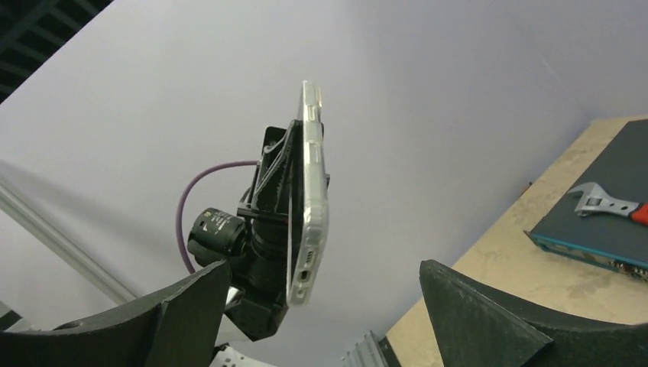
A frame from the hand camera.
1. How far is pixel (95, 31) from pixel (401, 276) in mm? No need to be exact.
The Euclidean distance from pixel (95, 31) to pixel (401, 276) measures 843 millimeters.
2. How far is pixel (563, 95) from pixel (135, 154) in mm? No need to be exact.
The Euclidean distance from pixel (563, 95) to pixel (135, 154) measures 978 millimeters.
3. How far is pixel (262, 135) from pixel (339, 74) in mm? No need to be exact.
The Euclidean distance from pixel (262, 135) to pixel (339, 74) measures 214 millimeters.
